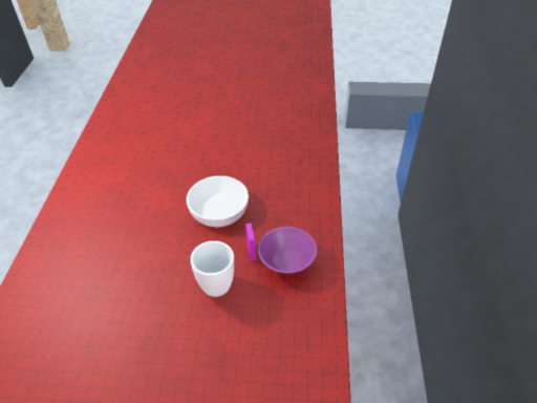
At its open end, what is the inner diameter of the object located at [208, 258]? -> 2.2 inches
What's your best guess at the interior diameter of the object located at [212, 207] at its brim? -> 4.0 inches
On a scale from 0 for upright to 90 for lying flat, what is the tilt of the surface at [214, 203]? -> 90°
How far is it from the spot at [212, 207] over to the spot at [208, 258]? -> 5.7 inches
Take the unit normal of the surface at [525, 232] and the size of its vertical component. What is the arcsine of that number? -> 0°
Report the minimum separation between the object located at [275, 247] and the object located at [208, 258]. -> 1.8 inches
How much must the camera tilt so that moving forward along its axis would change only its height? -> 44°
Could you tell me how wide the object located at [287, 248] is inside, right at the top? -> 3.4 inches
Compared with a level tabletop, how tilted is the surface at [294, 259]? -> 1°
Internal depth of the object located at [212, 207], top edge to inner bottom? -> 1.2 inches
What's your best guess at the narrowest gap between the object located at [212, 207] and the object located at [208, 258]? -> 3.0 inches
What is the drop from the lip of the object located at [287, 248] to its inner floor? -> 1.1 inches
